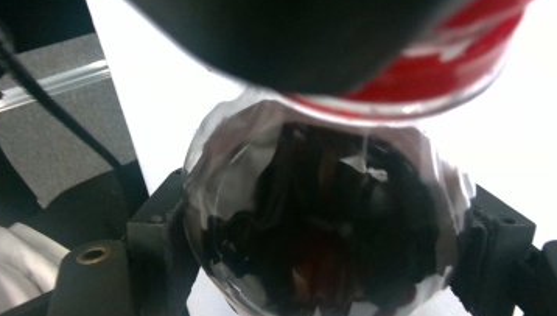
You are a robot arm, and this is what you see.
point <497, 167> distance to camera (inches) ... 10
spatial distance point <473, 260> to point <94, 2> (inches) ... 18
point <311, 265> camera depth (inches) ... 3
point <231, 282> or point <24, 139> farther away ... point <24, 139>
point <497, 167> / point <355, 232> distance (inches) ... 9
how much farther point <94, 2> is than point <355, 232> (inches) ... 13
